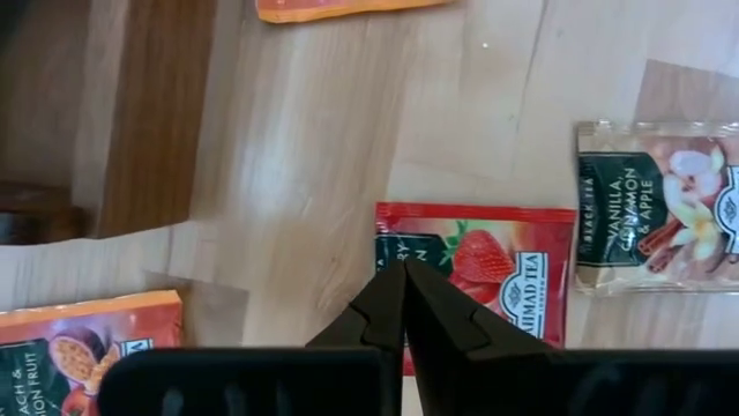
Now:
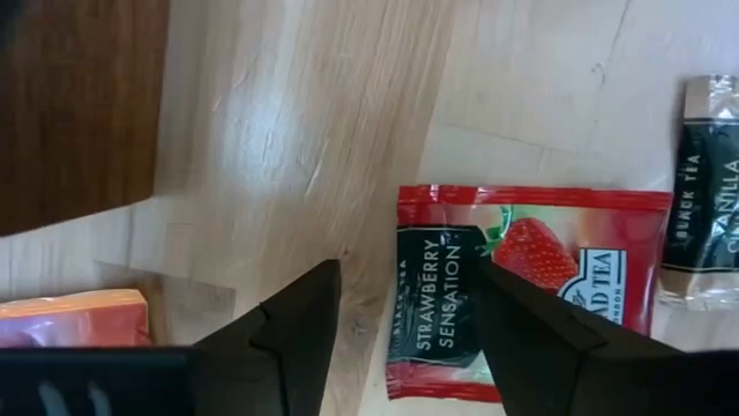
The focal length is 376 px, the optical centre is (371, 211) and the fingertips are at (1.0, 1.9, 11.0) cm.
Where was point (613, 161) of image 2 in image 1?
[532, 185]
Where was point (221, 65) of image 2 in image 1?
[240, 124]
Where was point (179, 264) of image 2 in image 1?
[206, 271]
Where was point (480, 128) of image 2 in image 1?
[430, 164]
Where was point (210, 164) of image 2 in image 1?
[231, 195]
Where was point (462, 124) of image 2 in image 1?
[417, 160]
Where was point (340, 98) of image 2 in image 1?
[326, 144]
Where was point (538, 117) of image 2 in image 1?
[473, 155]
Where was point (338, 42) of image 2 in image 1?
[324, 106]
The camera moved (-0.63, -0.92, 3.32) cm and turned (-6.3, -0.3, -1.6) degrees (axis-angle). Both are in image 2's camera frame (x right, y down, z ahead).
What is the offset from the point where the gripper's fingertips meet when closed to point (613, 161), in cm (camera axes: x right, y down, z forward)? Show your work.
Match in image 1: (532, 185)
Lens distortion: small
With the camera's turn undone = (532, 185) rotated by (6.3, 0.3, 1.6) degrees = (538, 148)
Disparity in x = 538 - 613 = -75 px
Pixels from centre = 538 - 371 = 167 px
Depth = (focal length · move right - pixels from centre · move ahead) / disparity = (376 · (-0.63) - 167 · 3.32) / (-75) = (-236.88 - 554.44) / (-75) = -791.32 / (-75) = 10.6 cm
Right of the camera = (x - centre x) · depth / focal length = (613 - 371) · 10.6 / 376 = 6.8 cm
Down from the camera = (y - centre y) · depth / focal length = (161 - 211) · 10.6 / 376 = -1.4 cm
Offset = (right, down, depth) - fingertips = (6.8, -1.4, 10.6) - (1.0, 1.9, 11.0) = (5.8, -3.3, -0.4) cm
Between the fingers? no
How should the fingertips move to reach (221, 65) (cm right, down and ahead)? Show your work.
Match in image 1: (240, 124)
Lens distortion: small
With the camera's turn undone = (240, 124) rotated by (6.3, 0.3, 1.6) degrees = (241, 76)
Disparity in x = 241 - 221 = 20 px
Pixels from centre = 241 - 371 = -130 px
Depth = (focal length · move right - pixels from centre · move ahead) / disparity = (376 · (-0.63) - (-130) · 3.32) / 20 = (-236.88 - (-431.6)) / 20 = 194.72 / 20 = 9.7 cm
Right of the camera = (x - centre x) · depth / focal length = (221 - 371) · 9.7 / 376 = -3.9 cm
Down from the camera = (y - centre y) · depth / focal length = (65 - 211) · 9.7 / 376 = -3.8 cm
Offset = (right, down, depth) - fingertips = (-3.9, -3.8, 9.7) - (1.0, 1.9, 11.0) = (-4.9, -5.7, -1.3) cm
Between the fingers? no
